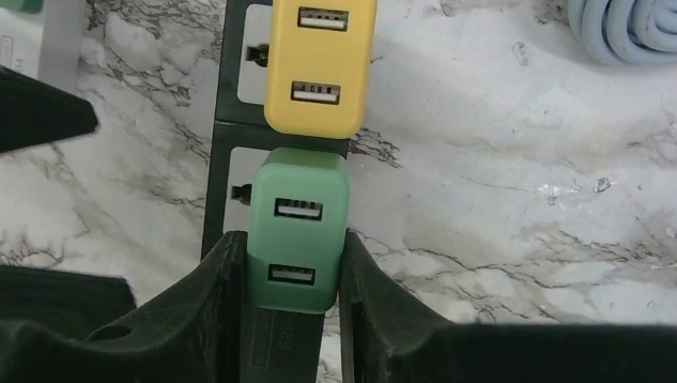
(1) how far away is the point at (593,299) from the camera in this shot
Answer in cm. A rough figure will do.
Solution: approx. 25 cm
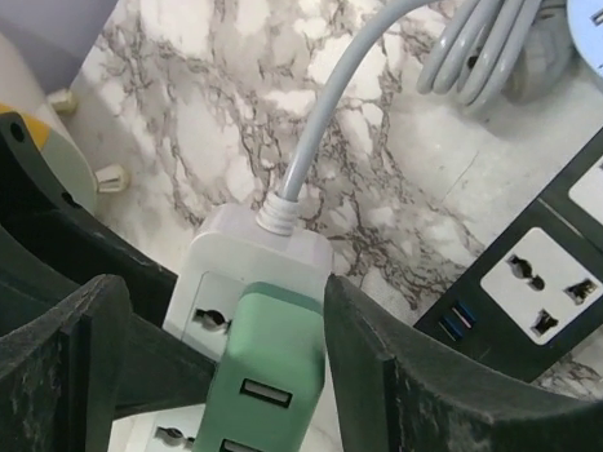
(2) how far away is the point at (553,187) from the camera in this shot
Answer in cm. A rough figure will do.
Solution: approx. 22 cm
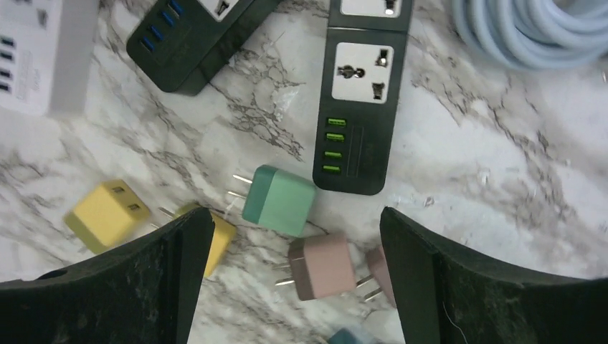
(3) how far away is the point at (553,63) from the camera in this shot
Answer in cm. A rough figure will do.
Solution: approx. 18 cm
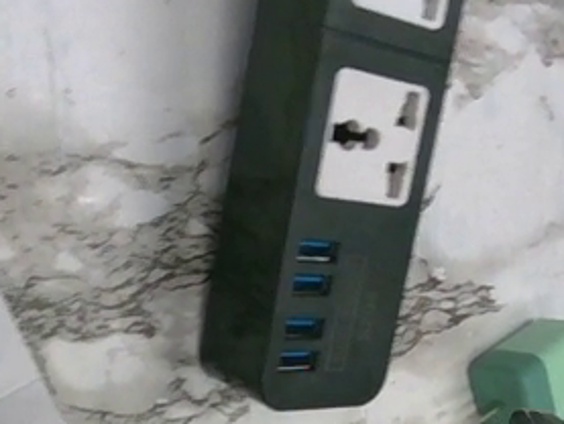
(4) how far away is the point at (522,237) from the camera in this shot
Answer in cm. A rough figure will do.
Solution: approx. 35 cm
